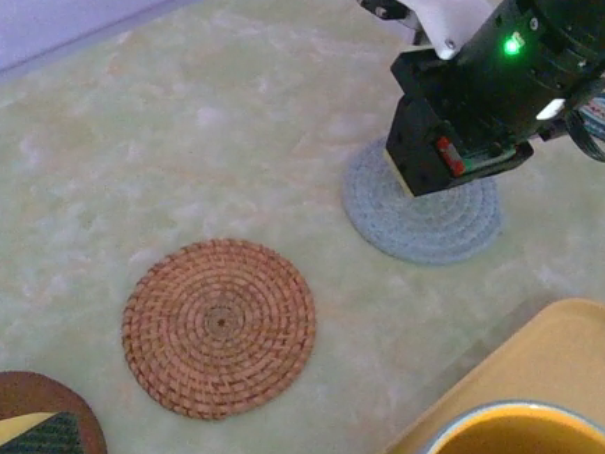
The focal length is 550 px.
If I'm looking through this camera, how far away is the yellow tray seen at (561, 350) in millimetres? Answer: 304 millimeters.
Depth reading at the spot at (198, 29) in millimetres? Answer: The camera is 453 millimeters from the spot at (198, 29).
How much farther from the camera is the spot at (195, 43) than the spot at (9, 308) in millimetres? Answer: It's 124 millimeters deeper.
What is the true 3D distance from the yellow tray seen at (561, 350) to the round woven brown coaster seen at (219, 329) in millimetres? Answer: Around 195 millimeters, point to point.
